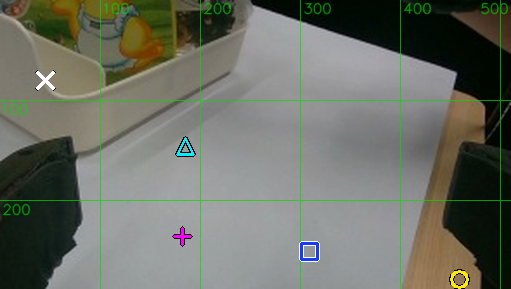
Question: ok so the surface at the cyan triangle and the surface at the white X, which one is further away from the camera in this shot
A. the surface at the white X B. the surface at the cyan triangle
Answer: B. the surface at the cyan triangle

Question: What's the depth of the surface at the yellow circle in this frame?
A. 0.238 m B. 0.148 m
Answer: A. 0.238 m

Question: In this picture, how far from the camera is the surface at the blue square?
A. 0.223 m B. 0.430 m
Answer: A. 0.223 m

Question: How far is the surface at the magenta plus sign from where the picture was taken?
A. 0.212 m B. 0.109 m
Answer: A. 0.212 m

